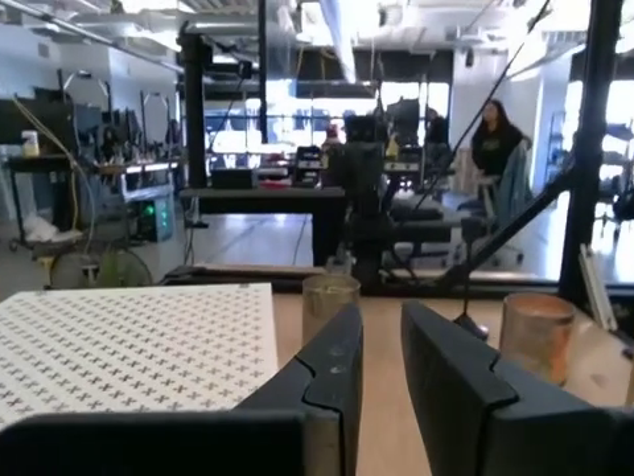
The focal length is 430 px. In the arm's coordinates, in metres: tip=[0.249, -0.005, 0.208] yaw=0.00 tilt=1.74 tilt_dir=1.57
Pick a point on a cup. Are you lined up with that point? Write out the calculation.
Cup: pixel (538, 316)
Going straight down, the gripper lands: below the picture
Gap right in the picture ≈ 0.210 m
Gap up in the picture ≈ 0.342 m
Picture right, in the arm's axes = (cos(yaw), sin(yaw)) = (cos(0.00), sin(0.00)) = (1.000, 0.000)
Picture up, in the arm's axes = (-sin(yaw), cos(yaw)) = (0.000, 1.000)
Move = gap right × picture right + gap up × picture up = 0.210 × (1.000, 0.000) + 0.342 × (0.000, 1.000) = (0.210, 0.342) m
Target = tip + move = (0.249, -0.005) + (0.210, 0.342) = (0.459, 0.337) m
Distance to move = √(0.210² + 0.342²) = 0.401 m
Lined up (within 0.02 m)? 0.401 ≥ 0.02, so no
